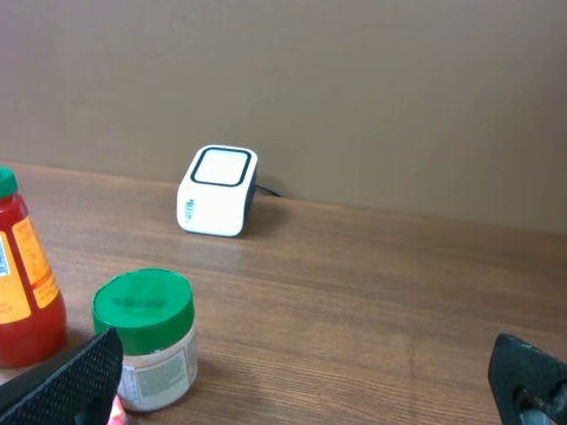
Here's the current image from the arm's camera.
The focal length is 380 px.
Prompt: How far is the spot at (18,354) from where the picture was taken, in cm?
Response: 30.0 cm.

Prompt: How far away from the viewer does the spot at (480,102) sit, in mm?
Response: 529 mm.

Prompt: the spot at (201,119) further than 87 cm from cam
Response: No.

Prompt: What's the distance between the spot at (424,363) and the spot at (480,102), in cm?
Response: 38.5 cm.

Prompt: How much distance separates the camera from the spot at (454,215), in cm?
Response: 60.7 cm.

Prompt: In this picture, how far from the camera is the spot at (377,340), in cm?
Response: 35.6 cm.

